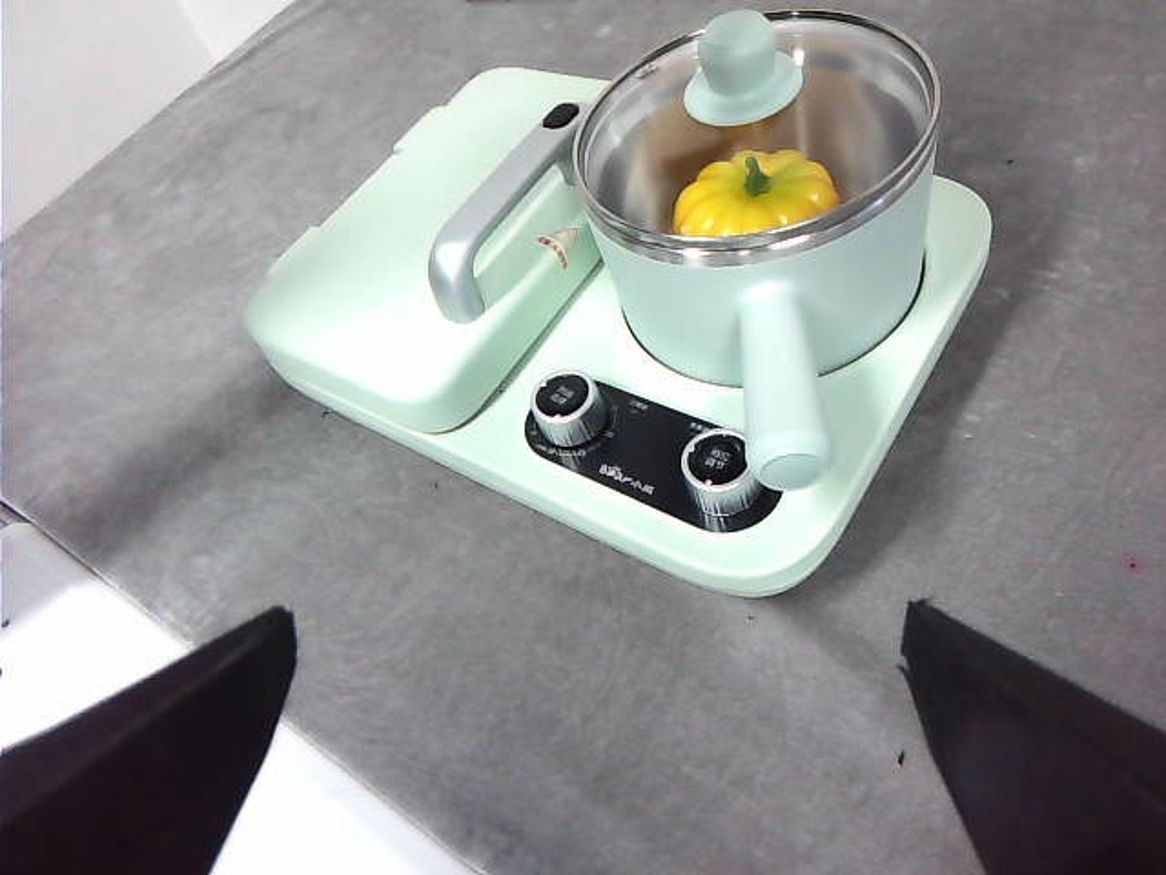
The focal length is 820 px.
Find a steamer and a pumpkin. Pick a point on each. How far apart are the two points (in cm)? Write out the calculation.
Steamer: at (784, 294), depth ≈ 33.4 cm
Pumpkin: at (756, 192), depth ≈ 38.5 cm
Gap across the image ≈ 5.7 cm
Depth gap = 38.5 - 33.4 = 5.1 cm
Straight-line distance = √(gap across the image² + depth gap²) = √(5.7² + 5.1²) = 7.6 cm
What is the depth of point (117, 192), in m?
0.77
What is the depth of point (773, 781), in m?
0.34
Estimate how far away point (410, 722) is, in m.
0.40
